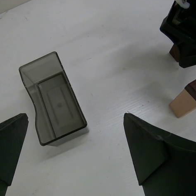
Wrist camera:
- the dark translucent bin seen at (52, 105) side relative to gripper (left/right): left
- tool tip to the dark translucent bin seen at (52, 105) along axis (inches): 4.8
